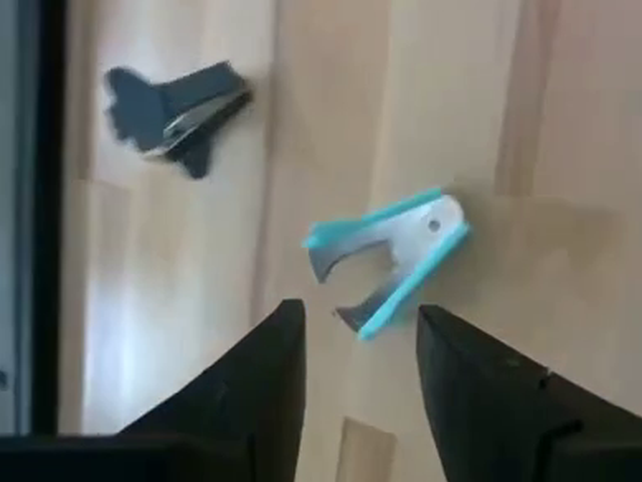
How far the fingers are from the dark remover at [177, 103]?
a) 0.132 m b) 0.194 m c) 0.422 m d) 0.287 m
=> a
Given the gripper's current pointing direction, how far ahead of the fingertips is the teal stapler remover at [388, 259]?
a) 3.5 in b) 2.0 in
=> a
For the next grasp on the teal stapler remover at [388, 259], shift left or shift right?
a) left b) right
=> b
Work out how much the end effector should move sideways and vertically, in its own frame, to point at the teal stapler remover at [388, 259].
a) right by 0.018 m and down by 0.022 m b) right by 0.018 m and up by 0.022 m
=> a
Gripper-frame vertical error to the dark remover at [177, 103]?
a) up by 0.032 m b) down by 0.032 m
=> a
